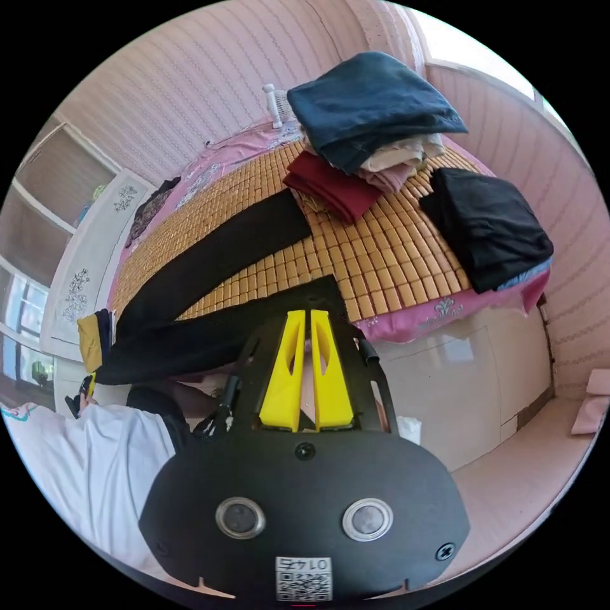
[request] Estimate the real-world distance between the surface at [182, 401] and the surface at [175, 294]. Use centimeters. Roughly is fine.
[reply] roughly 46 centimeters
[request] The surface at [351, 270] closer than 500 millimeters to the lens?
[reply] Yes
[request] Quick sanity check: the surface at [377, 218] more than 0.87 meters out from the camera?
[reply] No
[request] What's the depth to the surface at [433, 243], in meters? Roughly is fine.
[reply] That's 0.30 meters.
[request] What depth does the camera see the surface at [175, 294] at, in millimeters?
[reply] I'd say 507 millimeters.
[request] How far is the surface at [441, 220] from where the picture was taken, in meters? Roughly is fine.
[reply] It's roughly 0.29 meters from the lens.
